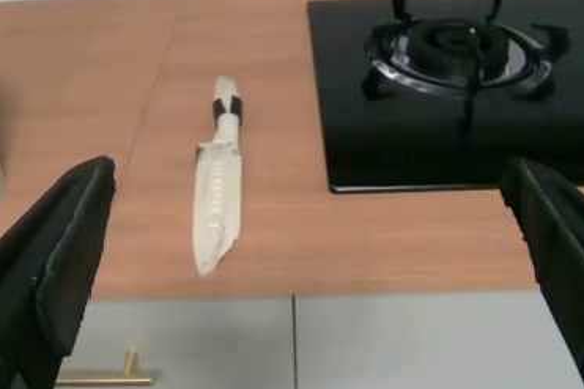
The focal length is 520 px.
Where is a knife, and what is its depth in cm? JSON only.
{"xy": [218, 156], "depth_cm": 47.1}
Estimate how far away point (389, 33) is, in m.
0.639
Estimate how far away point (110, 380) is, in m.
0.497
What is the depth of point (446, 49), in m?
0.601
